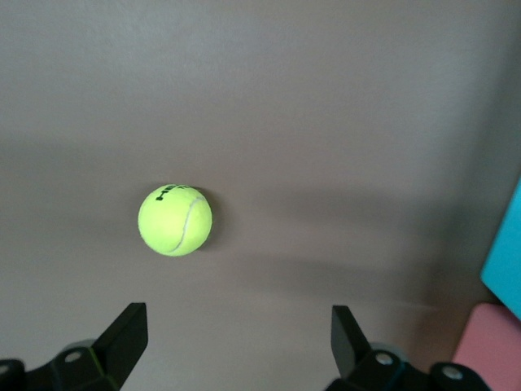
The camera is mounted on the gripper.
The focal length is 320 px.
Q1. What's the planar correction from the current tool axis to the pink box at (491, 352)?
A1. right: 9.7 in and down: 4.6 in

Q2. With 1.6 in more along my pointing direction, would I still be short of the yellow-green tennis ball? True or false?
A2. true

Q3. To center the gripper on the yellow-green tennis ball, go left or right?
A3. left

Q4. What's the z-distance of the pink box from the camera?
A4. 12.6 in

Q5. The yellow-green tennis ball: how far above or below the gripper axis, as the wrist camera sees it?
A5. up: 1.1 in

